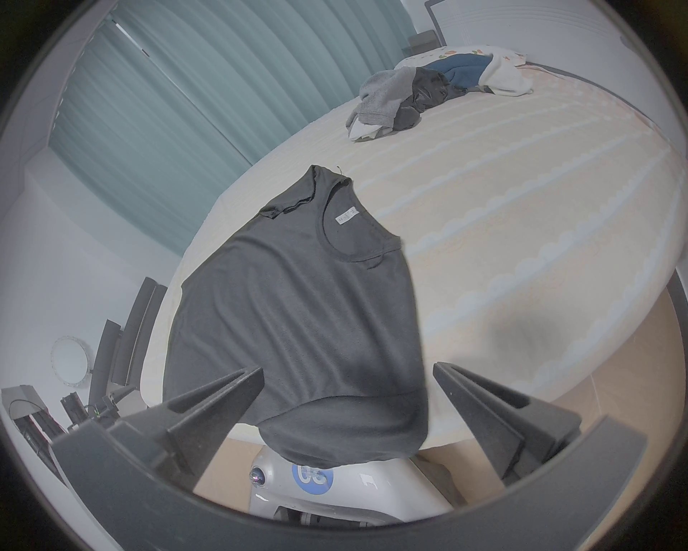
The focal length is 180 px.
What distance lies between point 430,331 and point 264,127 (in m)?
1.707

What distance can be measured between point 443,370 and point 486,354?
62mm

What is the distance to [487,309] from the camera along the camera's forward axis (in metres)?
0.120

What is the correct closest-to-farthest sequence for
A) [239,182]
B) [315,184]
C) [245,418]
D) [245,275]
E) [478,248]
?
[478,248]
[245,418]
[245,275]
[315,184]
[239,182]

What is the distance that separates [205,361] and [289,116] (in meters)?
1.612

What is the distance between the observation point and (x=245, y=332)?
0.799 feet

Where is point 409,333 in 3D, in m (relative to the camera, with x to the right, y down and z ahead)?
(0.053, 0.046, 0.141)

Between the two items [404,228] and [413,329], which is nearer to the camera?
[413,329]

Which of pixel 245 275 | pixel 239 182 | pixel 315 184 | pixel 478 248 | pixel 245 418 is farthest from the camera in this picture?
pixel 239 182

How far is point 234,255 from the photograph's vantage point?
1.289 ft

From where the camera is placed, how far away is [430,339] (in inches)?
5.25

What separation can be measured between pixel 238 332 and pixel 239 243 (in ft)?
0.801

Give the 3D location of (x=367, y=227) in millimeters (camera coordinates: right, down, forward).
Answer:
(30, -59, 225)

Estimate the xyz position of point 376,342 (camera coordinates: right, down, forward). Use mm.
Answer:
(28, 57, 150)

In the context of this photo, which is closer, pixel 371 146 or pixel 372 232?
pixel 372 232

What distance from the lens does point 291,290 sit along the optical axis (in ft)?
0.773

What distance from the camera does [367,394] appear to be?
0.427 feet

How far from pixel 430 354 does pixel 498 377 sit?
5.4cm

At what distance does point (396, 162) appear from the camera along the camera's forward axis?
0.889 feet

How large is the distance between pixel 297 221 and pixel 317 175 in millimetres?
135

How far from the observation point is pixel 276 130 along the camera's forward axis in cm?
117.6

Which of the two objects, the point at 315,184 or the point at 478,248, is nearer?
the point at 478,248

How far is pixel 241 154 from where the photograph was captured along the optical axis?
4.141 feet
